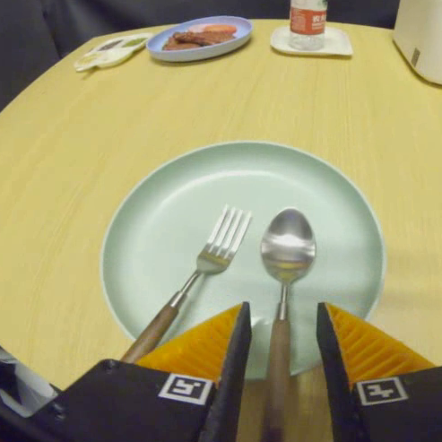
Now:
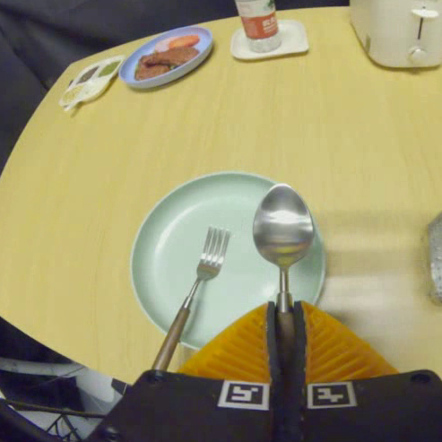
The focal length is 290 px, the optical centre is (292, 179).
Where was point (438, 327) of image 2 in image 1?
out of view
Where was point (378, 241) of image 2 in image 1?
[433, 249]
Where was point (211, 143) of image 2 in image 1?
[238, 119]
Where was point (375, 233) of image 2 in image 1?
[429, 239]
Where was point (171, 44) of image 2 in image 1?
[207, 28]
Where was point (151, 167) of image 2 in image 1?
[159, 134]
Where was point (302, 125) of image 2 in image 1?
[346, 118]
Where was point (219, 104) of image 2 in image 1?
[252, 86]
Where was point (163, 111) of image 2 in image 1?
[187, 84]
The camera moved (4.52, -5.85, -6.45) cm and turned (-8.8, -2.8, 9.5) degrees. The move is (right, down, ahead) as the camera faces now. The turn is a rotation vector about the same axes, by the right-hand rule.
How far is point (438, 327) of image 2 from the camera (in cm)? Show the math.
In image 1: out of view, so can't triangulate
Estimated depth ~ 21.6 cm
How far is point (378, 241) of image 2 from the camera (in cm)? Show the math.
In image 1: (433, 249)
Lens distortion: too large to triangulate
Estimated depth ~ 27.4 cm
